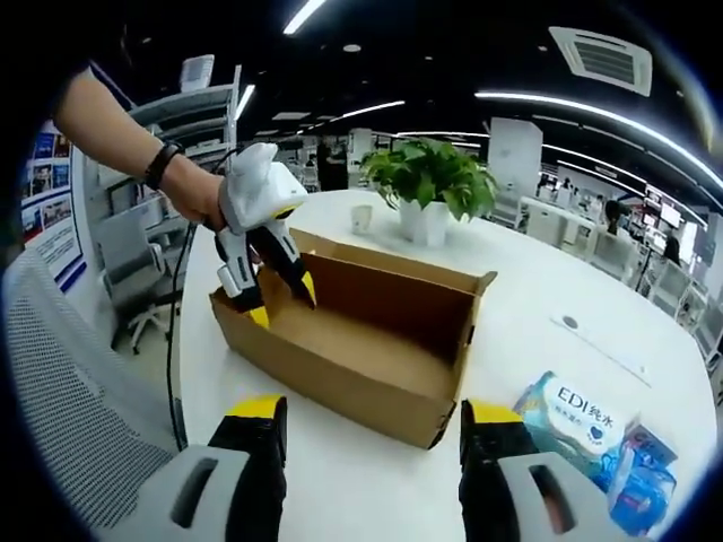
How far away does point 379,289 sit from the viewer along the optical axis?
31.7 cm

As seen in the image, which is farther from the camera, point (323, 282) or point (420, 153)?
point (420, 153)

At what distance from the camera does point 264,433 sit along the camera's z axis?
0.073 metres

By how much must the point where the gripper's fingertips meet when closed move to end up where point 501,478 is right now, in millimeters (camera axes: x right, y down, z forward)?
(25, -2, -83)

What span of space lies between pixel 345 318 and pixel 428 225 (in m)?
0.400

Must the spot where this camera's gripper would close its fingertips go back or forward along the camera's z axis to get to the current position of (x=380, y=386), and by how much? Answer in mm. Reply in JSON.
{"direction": "forward", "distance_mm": 38}

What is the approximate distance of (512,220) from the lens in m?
2.699

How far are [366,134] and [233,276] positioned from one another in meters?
6.349

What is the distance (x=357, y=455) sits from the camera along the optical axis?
0.595 feet

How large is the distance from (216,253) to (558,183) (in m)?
6.838

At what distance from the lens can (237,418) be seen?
0.079m

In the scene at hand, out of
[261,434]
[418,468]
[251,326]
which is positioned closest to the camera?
[261,434]

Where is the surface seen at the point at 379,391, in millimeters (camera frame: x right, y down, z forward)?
(4, 76, 170)

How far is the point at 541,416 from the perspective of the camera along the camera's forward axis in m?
0.147

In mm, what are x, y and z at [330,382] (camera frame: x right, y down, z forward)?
(-37, 80, 195)

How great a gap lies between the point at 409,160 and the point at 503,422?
0.603 m

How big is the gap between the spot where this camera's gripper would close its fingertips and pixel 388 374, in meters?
0.144

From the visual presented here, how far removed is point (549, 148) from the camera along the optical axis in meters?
4.029

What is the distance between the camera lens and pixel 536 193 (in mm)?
4158

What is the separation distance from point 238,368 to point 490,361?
0.330 m

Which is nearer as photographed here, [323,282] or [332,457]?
[332,457]

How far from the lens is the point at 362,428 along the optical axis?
207mm

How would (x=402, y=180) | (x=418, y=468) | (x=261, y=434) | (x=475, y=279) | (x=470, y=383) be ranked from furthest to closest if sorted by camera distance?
1. (x=402, y=180)
2. (x=475, y=279)
3. (x=470, y=383)
4. (x=418, y=468)
5. (x=261, y=434)

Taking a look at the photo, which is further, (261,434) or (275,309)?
(275,309)

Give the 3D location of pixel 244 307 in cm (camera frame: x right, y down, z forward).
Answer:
(-12.9, 1.7, 21.5)

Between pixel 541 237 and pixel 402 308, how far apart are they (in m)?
3.077

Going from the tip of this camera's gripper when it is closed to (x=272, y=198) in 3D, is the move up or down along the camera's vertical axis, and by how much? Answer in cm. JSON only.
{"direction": "up", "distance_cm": 13.8}
